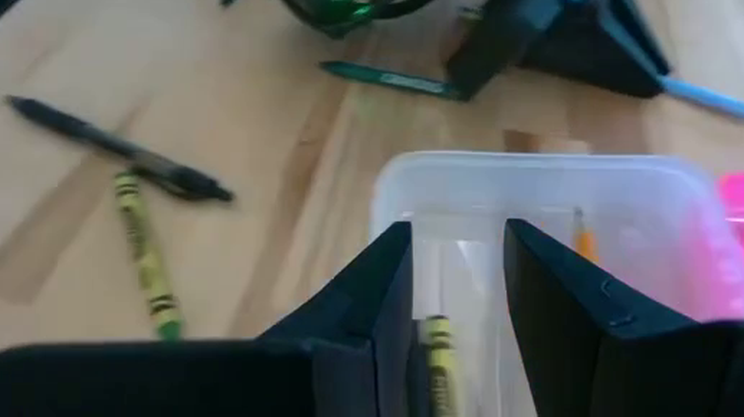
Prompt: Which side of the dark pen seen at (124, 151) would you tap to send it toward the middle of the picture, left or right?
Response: left

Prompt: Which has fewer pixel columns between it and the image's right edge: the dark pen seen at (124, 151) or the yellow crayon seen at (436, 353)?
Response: the yellow crayon

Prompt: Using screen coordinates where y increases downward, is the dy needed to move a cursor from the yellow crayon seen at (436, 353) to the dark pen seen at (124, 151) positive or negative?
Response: negative

